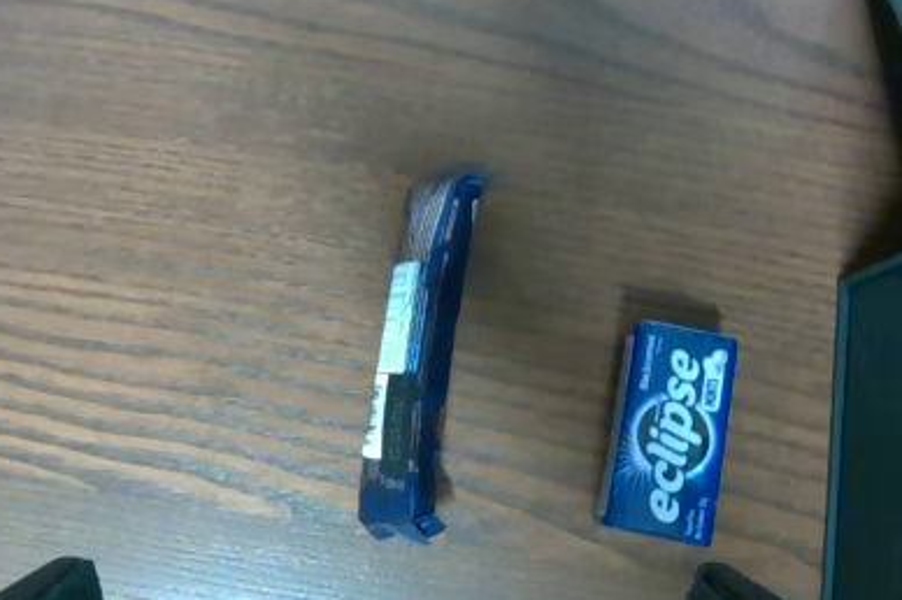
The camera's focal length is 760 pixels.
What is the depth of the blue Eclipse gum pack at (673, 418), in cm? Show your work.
Actual size ≈ 7.5 cm
Endpoints: (653, 532), (689, 328)
Apparent size = sqrt((689 - 653)^2 + (532 - 328)^2) = 207 px
Depth = focal length * actual size / apparent size = 760 * 7.5 / 207 = 27.5 cm
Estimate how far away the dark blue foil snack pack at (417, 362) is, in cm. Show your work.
Actual size ≈ 13.5 cm
Endpoints: (396, 533), (440, 178)
Apparent size = sqrt((440 - 396)^2 + (533 - 178)^2) = 358 px
Depth = focal length * actual size / apparent size = 760 * 13.5 / 358 = 28.7 cm
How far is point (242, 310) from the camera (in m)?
0.301
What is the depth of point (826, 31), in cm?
32.5
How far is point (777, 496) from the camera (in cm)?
29.1
